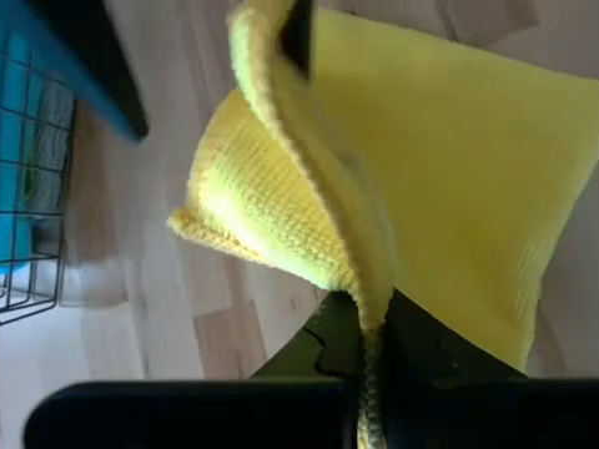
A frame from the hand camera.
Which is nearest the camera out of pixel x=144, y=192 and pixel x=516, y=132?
Pixel x=516, y=132.
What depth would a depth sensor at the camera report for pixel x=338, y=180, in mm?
97 mm.
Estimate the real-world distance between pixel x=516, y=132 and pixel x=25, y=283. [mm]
326 mm.
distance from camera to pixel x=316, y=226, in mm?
97 mm.
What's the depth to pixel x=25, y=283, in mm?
297 mm.
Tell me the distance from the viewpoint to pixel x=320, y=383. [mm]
35 mm.
